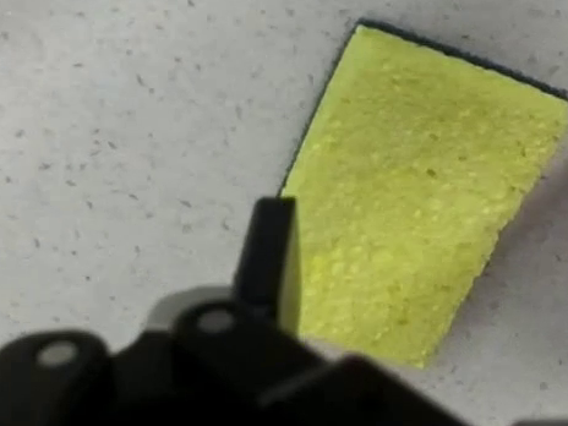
The camera is separated from the yellow sponge at pixel <425, 186> by 271 mm.
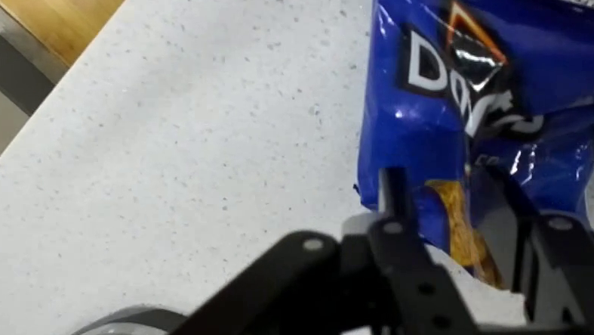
The camera is separated from the bag at pixel <461, 66> by 161 mm.
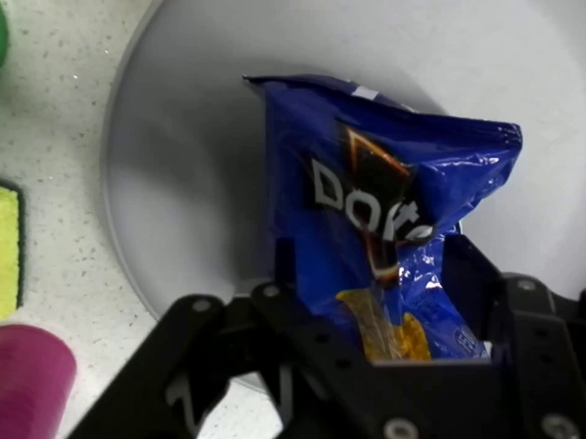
The camera is separated from the spot at <193, 180> by 212 mm.
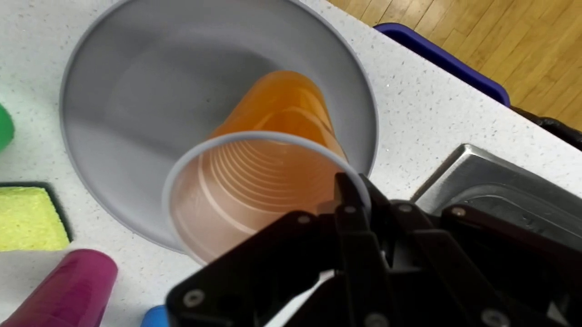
The camera is separated from the spot at <158, 141> by 295 mm.
